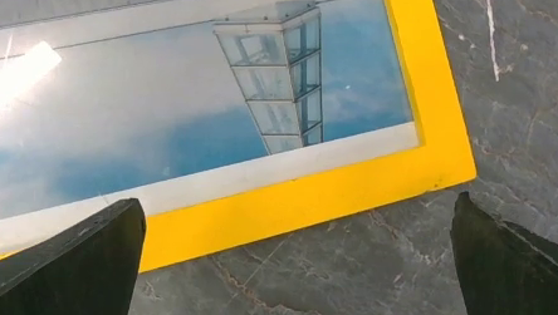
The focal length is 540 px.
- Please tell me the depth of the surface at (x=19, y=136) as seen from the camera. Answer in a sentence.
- In this image, the depth of the surface at (x=19, y=136) is roughly 218 mm.
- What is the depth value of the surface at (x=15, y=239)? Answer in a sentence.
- Along the camera's viewing axis, the surface at (x=15, y=239) is 216 mm out.
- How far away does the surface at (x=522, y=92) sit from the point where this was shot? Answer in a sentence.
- The surface at (x=522, y=92) lies at roughly 265 mm from the camera.
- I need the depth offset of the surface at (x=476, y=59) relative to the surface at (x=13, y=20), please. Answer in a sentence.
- The extra depth of the surface at (x=476, y=59) over the surface at (x=13, y=20) is 44 mm.
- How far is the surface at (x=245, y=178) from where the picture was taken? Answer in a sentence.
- The surface at (x=245, y=178) is at a depth of 232 mm.
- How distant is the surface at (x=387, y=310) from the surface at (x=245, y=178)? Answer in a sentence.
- The distance separating the surface at (x=245, y=178) and the surface at (x=387, y=310) is roughly 89 mm.
